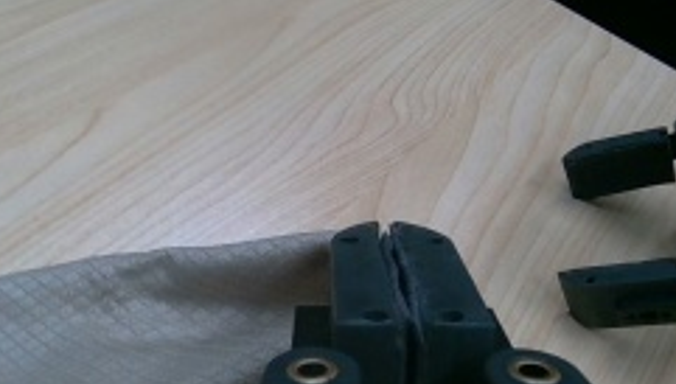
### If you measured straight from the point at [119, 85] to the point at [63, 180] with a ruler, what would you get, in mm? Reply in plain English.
The straight-line distance between the point at [119, 85] and the point at [63, 180] is 56 millimeters.

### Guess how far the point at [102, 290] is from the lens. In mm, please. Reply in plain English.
The point at [102, 290] appears at a camera distance of 173 millimeters.

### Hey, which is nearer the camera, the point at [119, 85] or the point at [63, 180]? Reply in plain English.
Weighing the point at [119, 85] against the point at [63, 180] for camera distance, the nearer is the point at [63, 180].

